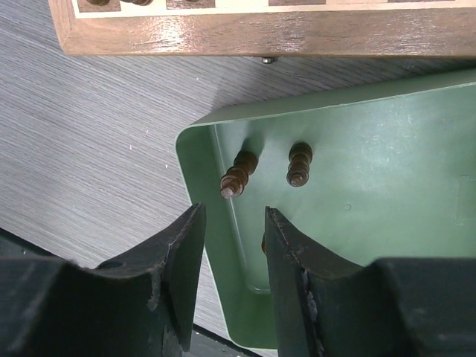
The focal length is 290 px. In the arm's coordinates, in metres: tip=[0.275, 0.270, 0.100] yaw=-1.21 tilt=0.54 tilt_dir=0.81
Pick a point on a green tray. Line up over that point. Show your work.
Green tray: pixel (389, 191)
Where the gripper would land: (262, 161)
Offset right in the image ≈ 0.094 m
Offset up in the image ≈ -0.015 m
Image right, in the arm's axes = (cos(yaw), sin(yaw)) = (cos(-1.21), sin(-1.21)) = (0.353, -0.936)
Image up, in the arm's axes = (-sin(yaw), cos(yaw)) = (0.936, 0.353)
Move = offset right × image right + offset up × image up = 0.094 × (0.353, -0.936) + (-0.015) × (0.936, 0.353) = (0.019, -0.093) m
New position = tip + move = (0.275, 0.270) + (0.019, -0.093) = (0.294, 0.177) m
Length of the move = √(0.019² + (-0.093)²) = 0.095 m
Already lined up (within 0.02 m)? 0.095 ≥ 0.02, so no
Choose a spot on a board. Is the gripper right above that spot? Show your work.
Board: pixel (198, 27)
Where the gripper would land: (262, 161)
Offset right in the image ≈ -0.037 m
Offset up in the image ≈ 0.091 m
Image right, in the arm's axes = (cos(yaw), sin(yaw)) = (cos(-1.21), sin(-1.21)) = (0.353, -0.936)
Image up, in the arm's axes = (-sin(yaw), cos(yaw)) = (0.936, 0.353)
Move = offset right × image right + offset up × image up = -0.037 × (0.353, -0.936) + 0.091 × (0.936, 0.353) = (0.072, 0.067) m
New position = tip + move = (0.275, 0.270) + (0.072, 0.067) = (0.347, 0.337) m
Length of the move = √(0.072² + 0.067²) = 0.098 m
Lined up (within 0.02 m)? 0.098 ≥ 0.02, so no
